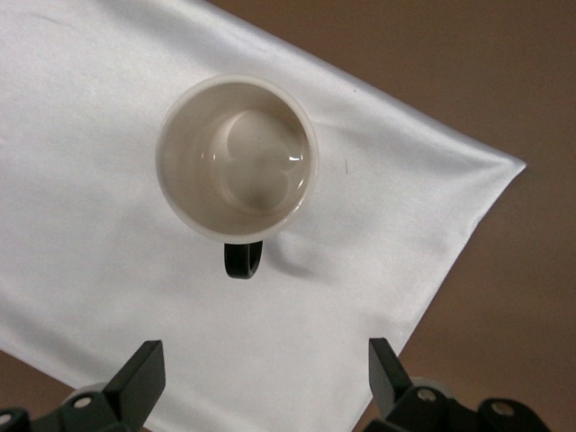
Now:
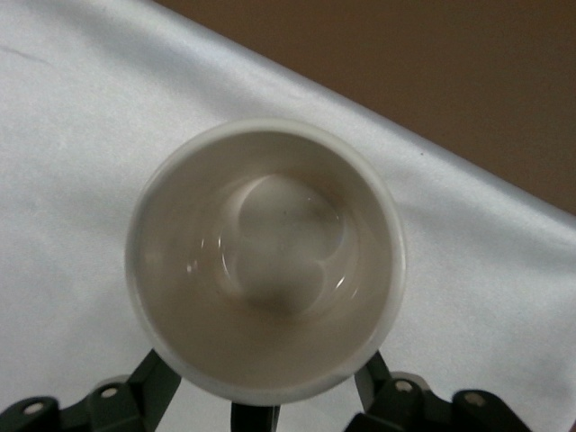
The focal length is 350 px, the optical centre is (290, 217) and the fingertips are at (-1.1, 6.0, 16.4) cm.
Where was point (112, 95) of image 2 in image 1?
[126, 52]
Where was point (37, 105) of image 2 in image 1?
[69, 62]
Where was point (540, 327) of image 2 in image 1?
[435, 211]
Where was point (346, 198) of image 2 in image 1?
[300, 125]
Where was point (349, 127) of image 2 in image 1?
[304, 72]
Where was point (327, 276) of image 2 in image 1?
[290, 181]
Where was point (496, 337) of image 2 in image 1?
[407, 220]
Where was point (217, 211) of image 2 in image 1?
[210, 137]
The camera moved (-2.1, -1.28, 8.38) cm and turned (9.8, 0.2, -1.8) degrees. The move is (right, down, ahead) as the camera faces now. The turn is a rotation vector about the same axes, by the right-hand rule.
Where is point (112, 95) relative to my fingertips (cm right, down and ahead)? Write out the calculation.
In image 1: (126, 52)
Lens distortion: small
Without the rotation = (126, 52) rotated by (-9.8, -0.2, 1.8) degrees = (139, 115)
Shift in x = 139 - 112 = 27 px
Pixels from centre = 139 - 290 = -151 px
Depth = (focal length * move right - pixels from centre * move ahead) / shift = (350 * (-2.1) - (-151) * 8.38) / 27 = (-735 - (-1265.38)) / 27 = 530.38 / 27 = 19.6 cm
Right of the camera ≈ -10.1 cm
Down from the camera ≈ -6.9 cm
From the fingertips = (right, down, depth) - fingertips = (-10.1, -6.9, 19.6) - (-1.1, 6.0, 16.4) = (-9.0, -12.9, 3.2) cm
Between the fingers? no
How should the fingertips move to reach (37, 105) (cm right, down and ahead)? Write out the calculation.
In image 1: (69, 62)
Lens distortion: small
Without the rotation = (69, 62) rotated by (-9.8, -0.2, 1.8) degrees = (84, 123)
Shift in x = 84 - 37 = 47 px
Pixels from centre = 84 - 290 = -206 px
Depth = (focal length * move right - pixels from centre * move ahead) / shift = (350 * (-2.1) - (-206) * 8.38) / 47 = (-735 - (-1726.28)) / 47 = 991.28 / 47 = 21.1 cm
Right of the camera ≈ -15.4 cm
Down from the camera ≈ -6.9 cm
From the fingertips = (right, down, depth) - fingertips = (-15.4, -6.9, 21.1) - (-1.1, 6.0, 16.4) = (-14.3, -12.9, 4.7) cm
Between the fingers? no
